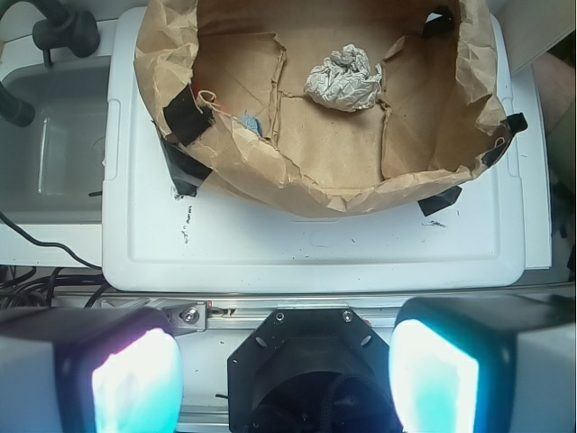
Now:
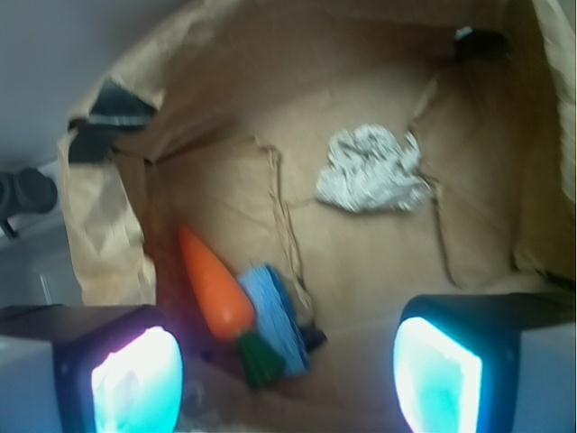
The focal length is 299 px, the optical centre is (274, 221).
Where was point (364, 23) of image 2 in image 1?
out of view
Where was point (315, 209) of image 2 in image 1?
[300, 103]
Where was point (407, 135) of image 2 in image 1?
[377, 66]
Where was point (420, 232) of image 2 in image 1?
[368, 139]
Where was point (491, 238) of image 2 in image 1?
[416, 156]
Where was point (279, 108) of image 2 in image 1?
[296, 28]
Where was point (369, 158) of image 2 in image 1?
[348, 70]
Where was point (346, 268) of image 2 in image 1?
[310, 150]
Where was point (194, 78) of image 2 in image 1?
out of view
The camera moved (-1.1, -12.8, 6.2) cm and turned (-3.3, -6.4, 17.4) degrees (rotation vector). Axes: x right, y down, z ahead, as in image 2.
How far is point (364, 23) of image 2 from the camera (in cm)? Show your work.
Same point in image 1: out of view, so can't triangulate
Estimated depth ≈ 17.0 cm
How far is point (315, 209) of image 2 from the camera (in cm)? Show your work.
Same point in image 1: (300, 103)
Lens distortion: small
Without the rotation = (300, 103) rotated by (3.3, 6.4, -17.4) degrees = (294, 74)
Parallax in y = 74 - 209 = -135 px
Pixels from centre = 74 - 221 = -147 px
Depth = (focal length * move down - pixels from centre * move ahead) / parallax = (299 * (-12.8) - (-147) * 6.2) / (-135) = (-3827.2 - (-911.4)) / (-135) = -2915.8 / (-135) = 21.6 cm
